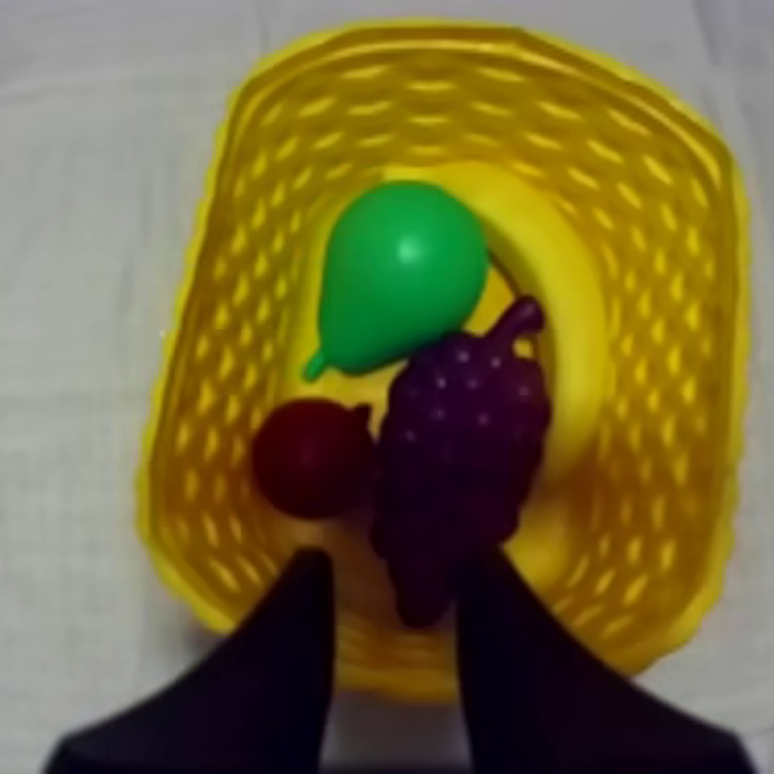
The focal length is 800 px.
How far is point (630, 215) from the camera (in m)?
0.317
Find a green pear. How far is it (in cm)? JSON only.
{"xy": [398, 274], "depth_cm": 28.9}
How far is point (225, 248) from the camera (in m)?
0.260
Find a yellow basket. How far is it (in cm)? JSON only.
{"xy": [684, 167], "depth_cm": 27.9}
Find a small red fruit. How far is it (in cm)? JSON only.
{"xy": [311, 460], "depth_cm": 28.6}
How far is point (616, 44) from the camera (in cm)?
37.8
